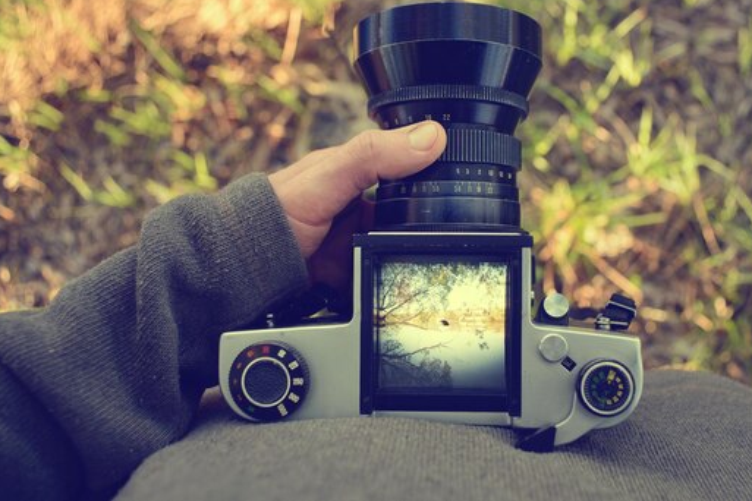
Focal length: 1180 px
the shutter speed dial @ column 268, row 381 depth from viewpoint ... 47.6 cm.
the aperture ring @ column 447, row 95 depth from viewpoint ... 49.2 cm.
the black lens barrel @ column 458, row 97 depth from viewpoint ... 49.3 cm.
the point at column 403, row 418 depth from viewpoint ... 48.0 cm.
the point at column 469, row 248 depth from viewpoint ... 47.8 cm.
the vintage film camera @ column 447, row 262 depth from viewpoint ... 47.9 cm.
